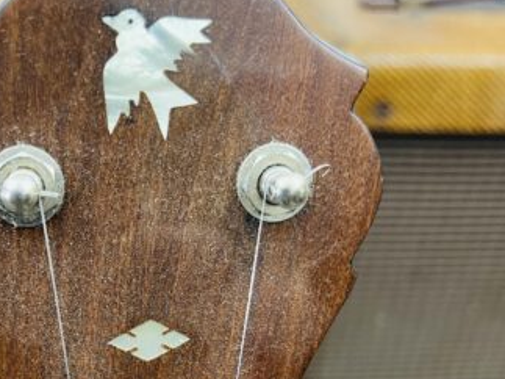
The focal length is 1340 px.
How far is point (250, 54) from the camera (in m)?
0.270
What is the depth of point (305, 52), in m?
0.271
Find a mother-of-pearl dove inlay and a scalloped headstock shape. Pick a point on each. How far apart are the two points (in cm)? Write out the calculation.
Mother-of-pearl dove inlay: at (149, 63), depth ≈ 26.9 cm
Scalloped headstock shape: at (128, 281), depth ≈ 29.2 cm
Offset in the image plane ≈ 4.3 cm
Depth offset = 29.2 − 26.9 = 2.3 cm
Distance = √(offset in the image plane² + depth offset²) = √(4.3² + 2.3²) = 4.9 cm
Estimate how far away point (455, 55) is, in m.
0.363
